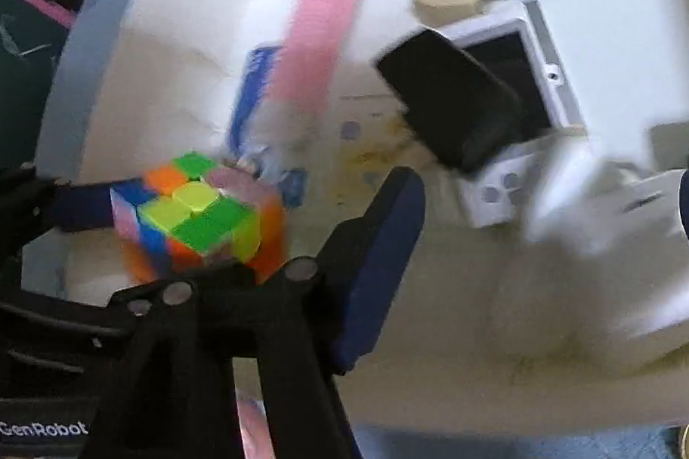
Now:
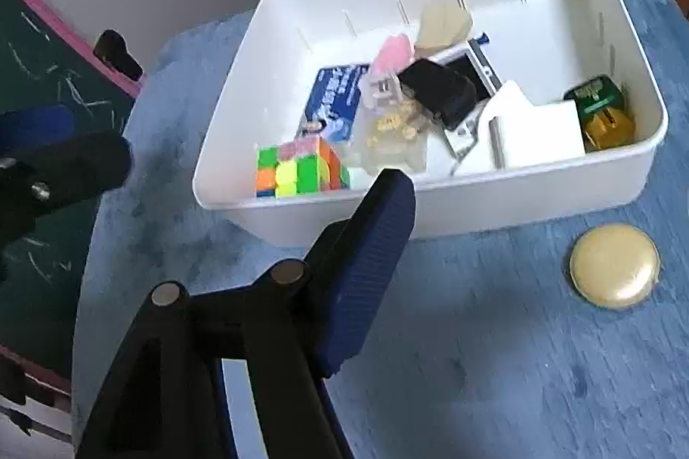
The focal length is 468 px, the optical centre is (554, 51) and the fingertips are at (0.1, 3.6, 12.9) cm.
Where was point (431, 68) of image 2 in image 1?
[442, 60]
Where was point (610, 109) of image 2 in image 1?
out of view
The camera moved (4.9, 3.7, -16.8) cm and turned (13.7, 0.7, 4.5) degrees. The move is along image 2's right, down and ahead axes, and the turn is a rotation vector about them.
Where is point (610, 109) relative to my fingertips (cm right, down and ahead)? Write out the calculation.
Match in image 1: out of view, so can't triangulate
Depth by eye ≈ 30.5 cm
Right of the camera = (x − centre x) × depth / focal length = (610 − 554) × 30.5 / 468 = 3.6 cm
Down from the camera = (y − centre y) × depth / focal length = (109 − 51) × 30.5 / 468 = 3.8 cm
Offset = (right, down, depth) − fingertips = (3.6, 3.8, 30.5) − (0.1, 3.6, 12.9) = (3.5, 0.2, 17.6) cm
Between the fingers? no
